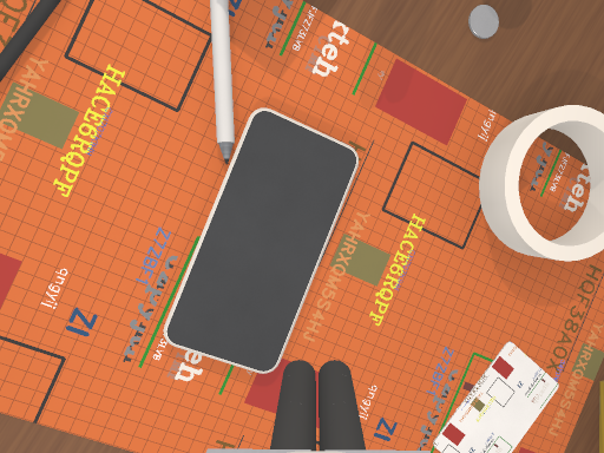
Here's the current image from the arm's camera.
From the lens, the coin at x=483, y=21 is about 256mm away.
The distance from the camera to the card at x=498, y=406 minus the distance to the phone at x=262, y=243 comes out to 46mm.
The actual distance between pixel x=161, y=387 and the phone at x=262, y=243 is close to 99mm.
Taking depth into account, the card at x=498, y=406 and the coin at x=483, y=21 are 250mm apart.
